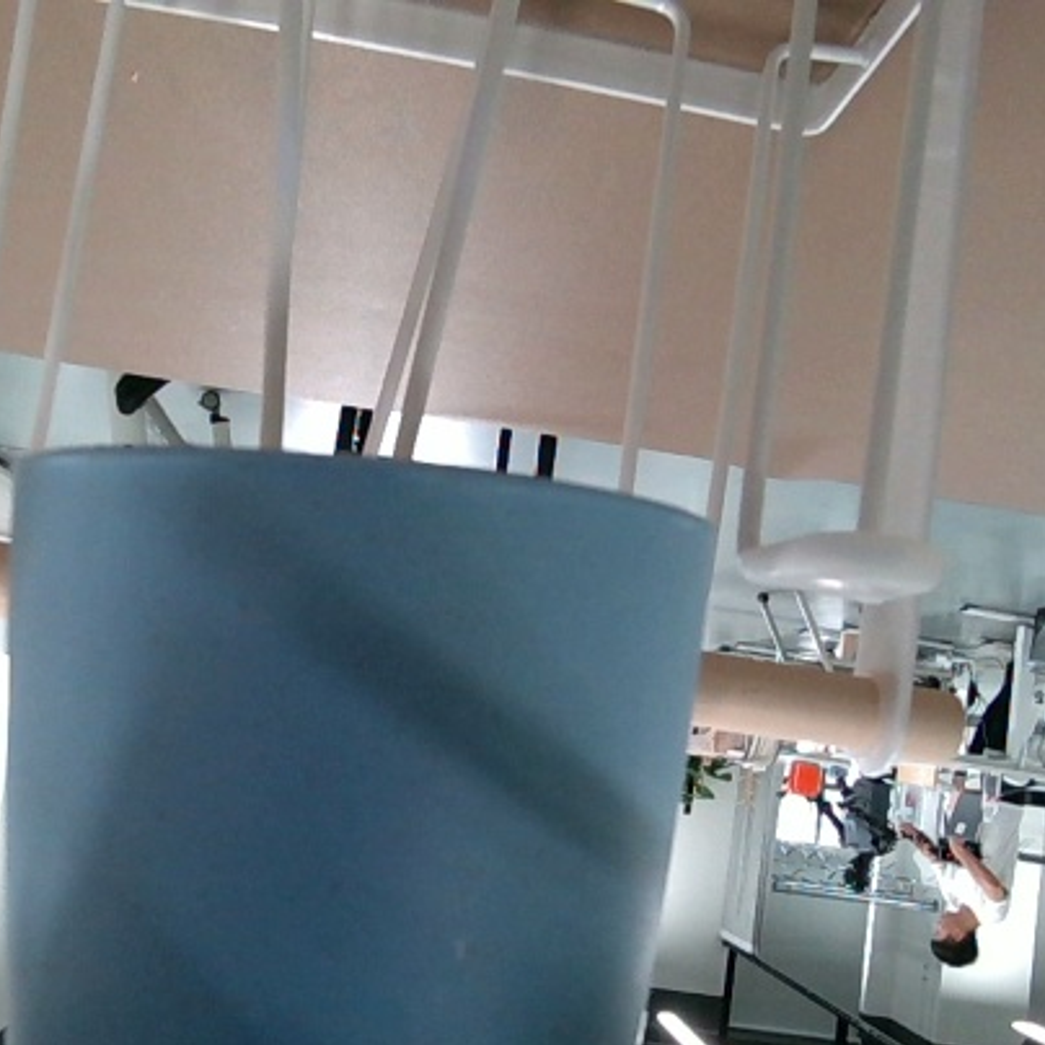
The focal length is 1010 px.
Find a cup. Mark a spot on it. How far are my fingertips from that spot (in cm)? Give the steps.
Where the fingertips would meet: pixel (348, 1011), depth ≈ 16.4 cm
Cup: pixel (355, 712), depth ≈ 8.6 cm
Forward = object depth - fingertip depth = 8.6 - 16.4 = -7.8 cm
Right of the fingertips ≈ 0.6 cm
Down from the fingertips ≈ -5.5 cm
Total distance = sqrt(forward^2 + right^2 + down^2) = sqrt((-7.8)^2 + 0.6^2 + (-5.5)^2) = 9.6 cm
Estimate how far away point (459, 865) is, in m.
0.09
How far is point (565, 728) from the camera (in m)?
0.09
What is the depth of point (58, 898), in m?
0.10
